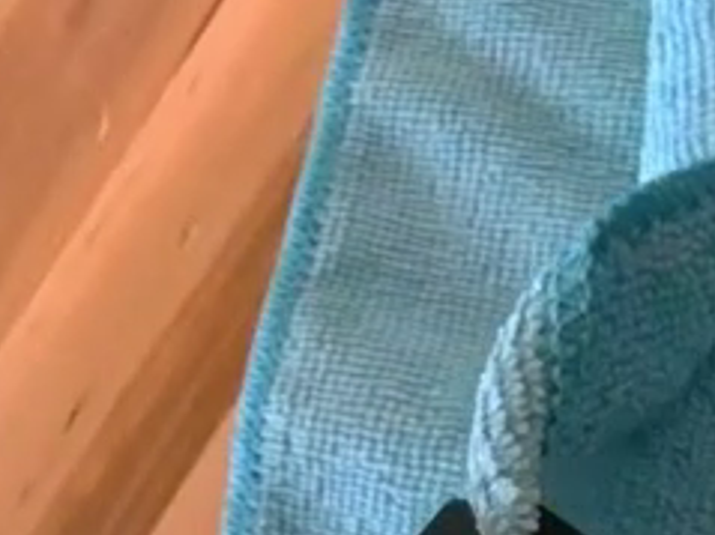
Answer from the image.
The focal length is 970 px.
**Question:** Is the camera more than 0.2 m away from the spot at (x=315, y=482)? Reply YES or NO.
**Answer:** NO

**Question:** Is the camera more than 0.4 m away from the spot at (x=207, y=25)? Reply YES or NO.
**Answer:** NO

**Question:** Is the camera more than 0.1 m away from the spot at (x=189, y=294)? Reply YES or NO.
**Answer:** YES

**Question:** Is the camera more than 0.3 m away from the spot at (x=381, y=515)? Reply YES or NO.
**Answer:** NO

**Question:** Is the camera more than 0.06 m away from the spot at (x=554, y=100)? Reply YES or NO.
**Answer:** YES

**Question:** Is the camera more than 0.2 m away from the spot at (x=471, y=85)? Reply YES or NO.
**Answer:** NO

